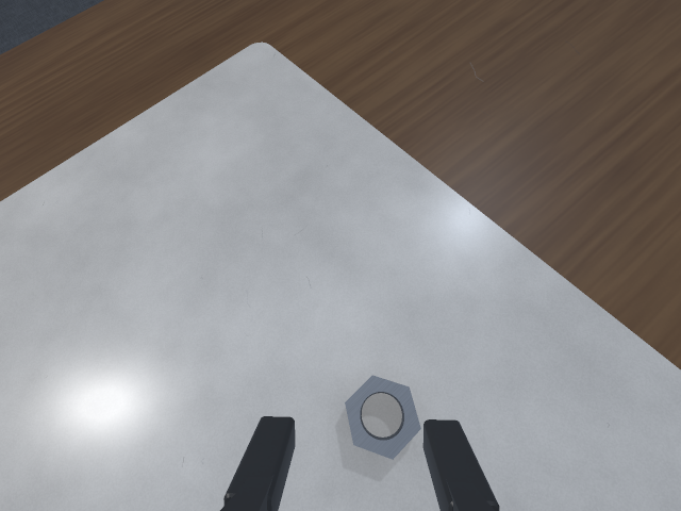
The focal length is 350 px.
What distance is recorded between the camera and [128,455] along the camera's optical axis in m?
0.146

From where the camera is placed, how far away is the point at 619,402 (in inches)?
5.37

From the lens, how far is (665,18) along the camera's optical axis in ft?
0.715

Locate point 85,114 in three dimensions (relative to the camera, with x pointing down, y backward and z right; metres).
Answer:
(-0.095, -0.234, -0.172)

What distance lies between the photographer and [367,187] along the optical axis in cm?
18.8

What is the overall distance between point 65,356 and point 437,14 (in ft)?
0.994

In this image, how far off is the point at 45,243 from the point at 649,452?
299mm

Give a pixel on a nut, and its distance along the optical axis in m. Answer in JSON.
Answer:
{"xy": [405, 430], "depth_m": 0.128}

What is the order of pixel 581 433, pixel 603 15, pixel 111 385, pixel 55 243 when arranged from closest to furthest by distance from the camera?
pixel 581 433 < pixel 111 385 < pixel 55 243 < pixel 603 15

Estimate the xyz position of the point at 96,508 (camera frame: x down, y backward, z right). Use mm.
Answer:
(102, -139, -98)

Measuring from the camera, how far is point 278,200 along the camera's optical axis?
0.190 metres

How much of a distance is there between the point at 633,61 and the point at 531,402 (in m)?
0.212

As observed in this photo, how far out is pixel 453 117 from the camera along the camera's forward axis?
7.97 inches

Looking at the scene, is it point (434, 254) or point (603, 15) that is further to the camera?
point (603, 15)

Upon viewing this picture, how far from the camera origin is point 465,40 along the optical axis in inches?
8.94

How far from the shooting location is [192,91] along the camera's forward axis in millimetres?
232

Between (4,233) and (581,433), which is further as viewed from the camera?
(4,233)

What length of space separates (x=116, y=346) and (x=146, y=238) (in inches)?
2.26
